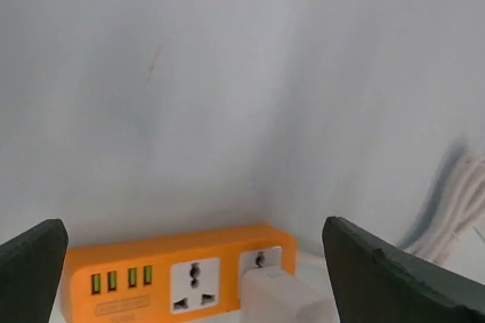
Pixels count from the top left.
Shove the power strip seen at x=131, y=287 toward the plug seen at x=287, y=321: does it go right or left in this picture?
right

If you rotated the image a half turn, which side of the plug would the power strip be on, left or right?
right

